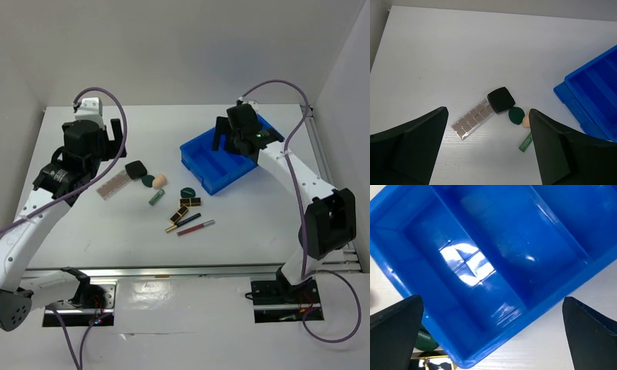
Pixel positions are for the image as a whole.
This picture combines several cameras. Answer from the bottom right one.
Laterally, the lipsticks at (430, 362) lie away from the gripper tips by 0.088 meters left.
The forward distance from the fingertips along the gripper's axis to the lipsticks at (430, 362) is 0.032 meters.
